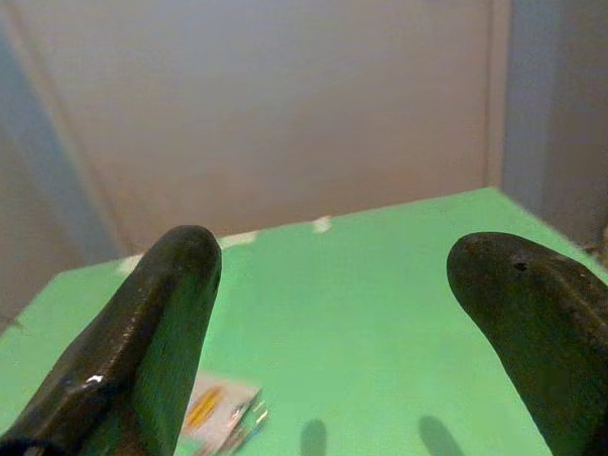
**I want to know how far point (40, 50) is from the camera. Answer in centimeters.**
about 78.4 cm

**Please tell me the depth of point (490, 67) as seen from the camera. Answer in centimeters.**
about 78.5 cm

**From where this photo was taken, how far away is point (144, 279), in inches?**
about 2.8 in

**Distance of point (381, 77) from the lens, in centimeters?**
about 79.8 cm

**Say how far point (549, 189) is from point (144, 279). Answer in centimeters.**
about 101.5 cm

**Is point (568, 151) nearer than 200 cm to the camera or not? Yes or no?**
yes

